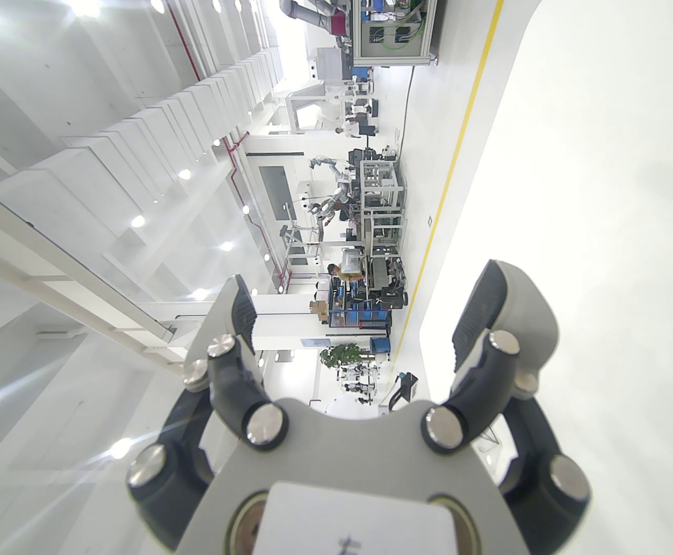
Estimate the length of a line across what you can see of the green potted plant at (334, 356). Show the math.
True size ≈ 109.3 cm
Edge pixels: (320, 359), (360, 352)
Size in the image = sqrt((360 - 320)^2 + (359 - 352)^2) = 41 px
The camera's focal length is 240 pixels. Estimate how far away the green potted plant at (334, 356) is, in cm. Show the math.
Distance from the camera = focal length * true size / size in the image = 240 * 109.3 / 41 = 639.8 cm
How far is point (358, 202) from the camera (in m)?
4.609
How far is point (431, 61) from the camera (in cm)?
271.8
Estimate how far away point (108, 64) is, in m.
3.454
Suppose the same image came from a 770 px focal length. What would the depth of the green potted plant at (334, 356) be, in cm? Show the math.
Distance from the camera = focal length * true size / size in the image = 770 * 109.3 / 41 = 2052.7 cm
